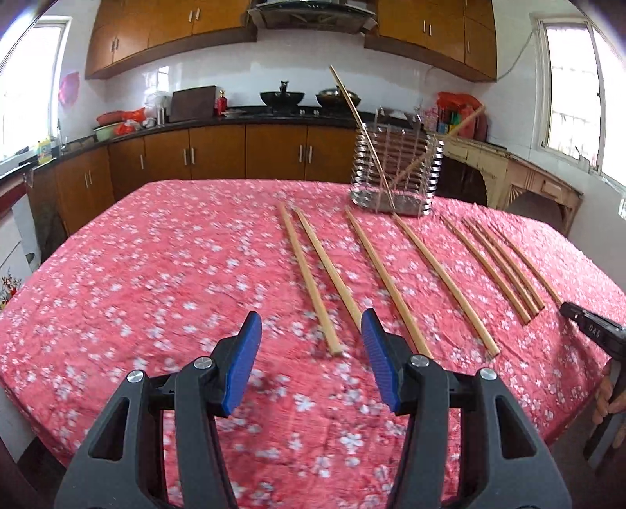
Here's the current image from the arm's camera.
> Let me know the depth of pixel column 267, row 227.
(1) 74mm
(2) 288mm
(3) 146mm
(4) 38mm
2
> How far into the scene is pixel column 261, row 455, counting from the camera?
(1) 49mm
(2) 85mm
2
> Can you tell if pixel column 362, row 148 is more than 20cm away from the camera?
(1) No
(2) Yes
2
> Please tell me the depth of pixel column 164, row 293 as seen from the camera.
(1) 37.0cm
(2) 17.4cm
2
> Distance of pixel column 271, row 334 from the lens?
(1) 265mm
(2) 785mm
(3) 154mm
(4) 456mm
3
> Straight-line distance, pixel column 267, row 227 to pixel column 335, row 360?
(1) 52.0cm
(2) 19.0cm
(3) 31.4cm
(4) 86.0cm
2
